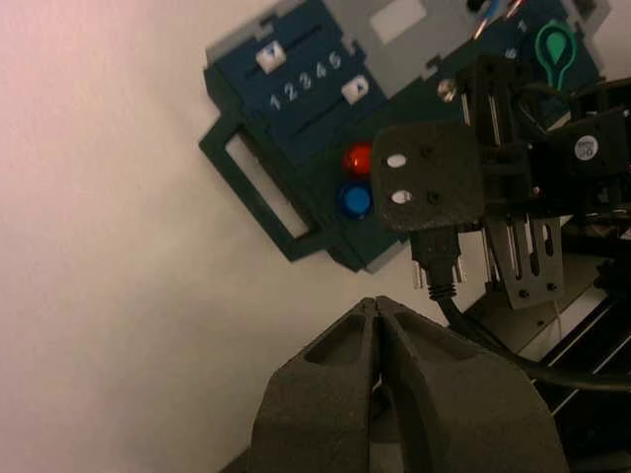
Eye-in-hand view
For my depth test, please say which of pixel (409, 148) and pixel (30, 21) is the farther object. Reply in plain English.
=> Between pixel (30, 21) and pixel (409, 148), the one that lies farther from the camera is pixel (30, 21).
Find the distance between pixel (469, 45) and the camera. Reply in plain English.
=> In this image, the depth of pixel (469, 45) is roughly 0.358 m.
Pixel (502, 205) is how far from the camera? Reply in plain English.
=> The distance from the camera to pixel (502, 205) is 0.235 m.
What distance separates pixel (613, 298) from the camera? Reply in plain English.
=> The camera sees pixel (613, 298) at a depth of 0.501 m.
